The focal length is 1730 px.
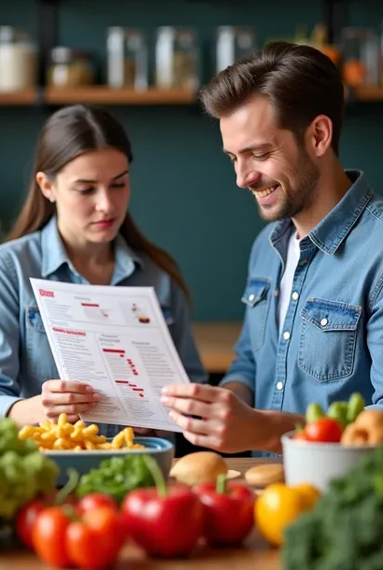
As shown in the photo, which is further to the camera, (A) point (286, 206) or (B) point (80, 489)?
(A) point (286, 206)

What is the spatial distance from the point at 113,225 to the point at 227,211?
286 cm

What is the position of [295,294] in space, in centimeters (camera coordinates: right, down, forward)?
(24, 2, 393)

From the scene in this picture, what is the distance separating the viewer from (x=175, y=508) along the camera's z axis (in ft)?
7.01

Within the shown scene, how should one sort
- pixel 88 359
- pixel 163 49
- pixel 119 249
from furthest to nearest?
pixel 163 49
pixel 119 249
pixel 88 359

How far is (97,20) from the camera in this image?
702cm

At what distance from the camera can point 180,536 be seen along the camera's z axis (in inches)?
85.2

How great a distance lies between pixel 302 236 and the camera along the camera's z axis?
4019 millimetres

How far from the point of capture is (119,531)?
6.84 feet

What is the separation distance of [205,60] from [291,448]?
4.73 meters

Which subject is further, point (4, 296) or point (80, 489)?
point (4, 296)

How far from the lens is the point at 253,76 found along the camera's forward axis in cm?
379

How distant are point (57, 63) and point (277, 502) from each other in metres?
4.61

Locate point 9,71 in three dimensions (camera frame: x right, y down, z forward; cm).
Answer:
(-70, -82, 665)

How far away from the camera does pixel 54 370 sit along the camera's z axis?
4.33 metres

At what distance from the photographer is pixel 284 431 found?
3147 mm

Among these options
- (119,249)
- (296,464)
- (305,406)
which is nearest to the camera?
(296,464)

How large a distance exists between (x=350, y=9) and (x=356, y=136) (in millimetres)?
514

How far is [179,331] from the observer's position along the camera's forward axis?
4702 mm

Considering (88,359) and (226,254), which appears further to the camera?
(226,254)

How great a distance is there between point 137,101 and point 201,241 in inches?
32.7

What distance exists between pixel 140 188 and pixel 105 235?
283 centimetres

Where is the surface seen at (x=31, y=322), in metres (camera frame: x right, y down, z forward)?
(-0.40, 0.09, 4.30)
